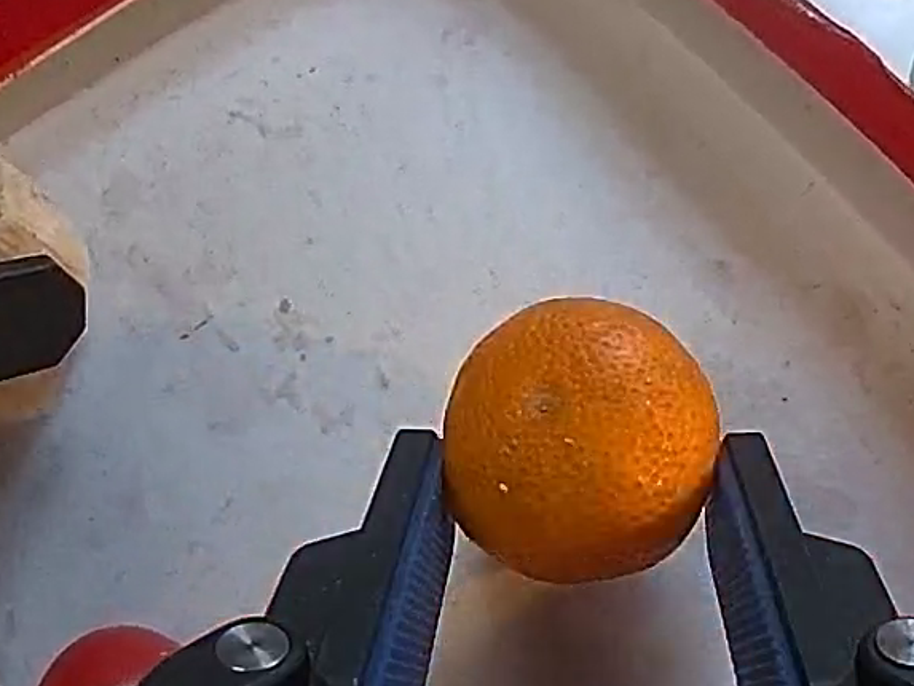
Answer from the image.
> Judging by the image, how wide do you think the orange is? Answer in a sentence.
Edge to edge, the orange spans 3.2 cm.
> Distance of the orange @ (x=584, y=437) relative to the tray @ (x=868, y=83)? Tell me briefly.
Straight-line distance, the tray to the orange: 7.3 cm.
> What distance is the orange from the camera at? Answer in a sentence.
Looking through the camera, the orange is about 10.7 cm away.
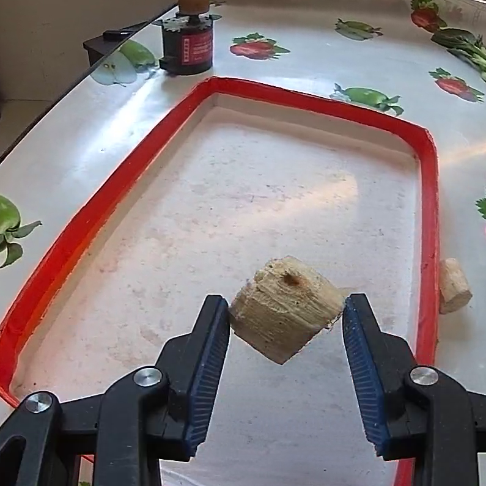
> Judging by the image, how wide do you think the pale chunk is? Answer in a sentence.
Edge to edge, the pale chunk spans 2.7 cm.
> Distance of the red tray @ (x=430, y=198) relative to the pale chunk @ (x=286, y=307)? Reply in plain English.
Straight-line distance, the pale chunk to the red tray: 18.1 cm.
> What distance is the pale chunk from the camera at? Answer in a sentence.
Looking through the camera, the pale chunk is about 11.1 cm away.
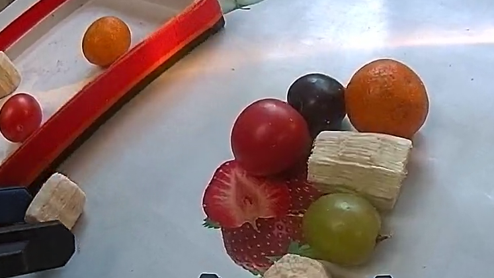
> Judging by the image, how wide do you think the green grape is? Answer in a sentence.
Edge to edge, the green grape spans 2.8 cm.
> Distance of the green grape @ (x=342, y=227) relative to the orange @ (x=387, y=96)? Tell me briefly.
Straight-line distance, the orange to the green grape: 5.8 cm.
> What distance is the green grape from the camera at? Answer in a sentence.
Looking through the camera, the green grape is about 13.7 cm away.
